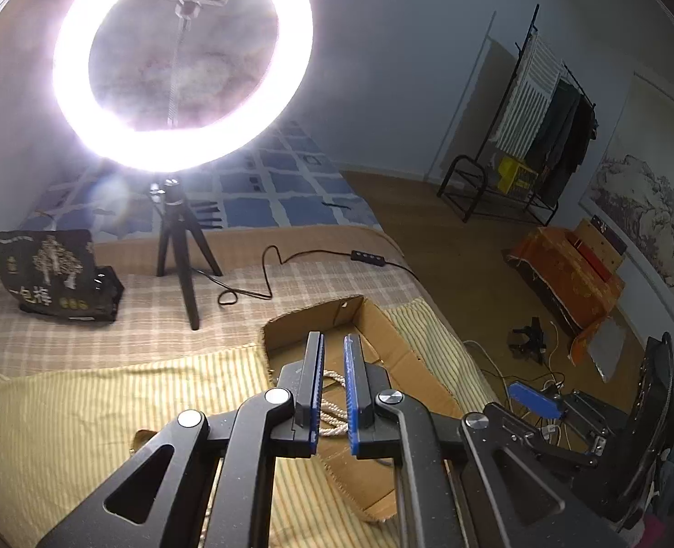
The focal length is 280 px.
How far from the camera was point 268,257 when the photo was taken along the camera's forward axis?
1.621ft

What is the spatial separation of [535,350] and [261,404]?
1.22m

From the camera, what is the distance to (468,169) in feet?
6.19

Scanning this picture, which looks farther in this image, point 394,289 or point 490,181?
point 490,181

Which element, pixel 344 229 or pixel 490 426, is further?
pixel 344 229

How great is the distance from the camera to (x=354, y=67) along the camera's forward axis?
1281mm

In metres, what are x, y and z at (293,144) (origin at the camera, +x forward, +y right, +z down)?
(1.031, -0.173, -0.516)

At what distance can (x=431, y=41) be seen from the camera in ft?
4.03

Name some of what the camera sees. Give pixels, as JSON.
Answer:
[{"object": "necklace", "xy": [331, 407]}]

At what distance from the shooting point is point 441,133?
177.6 cm

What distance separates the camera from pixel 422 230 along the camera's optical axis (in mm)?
1457

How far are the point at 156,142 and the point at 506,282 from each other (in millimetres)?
1568

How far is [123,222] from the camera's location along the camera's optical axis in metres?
0.46

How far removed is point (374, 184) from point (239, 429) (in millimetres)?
1800

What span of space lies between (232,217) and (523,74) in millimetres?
1878

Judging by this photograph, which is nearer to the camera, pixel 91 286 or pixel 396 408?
pixel 396 408

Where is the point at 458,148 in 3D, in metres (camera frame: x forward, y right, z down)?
(1.905, 0.960, -0.981)

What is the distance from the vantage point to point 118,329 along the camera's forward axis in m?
0.30
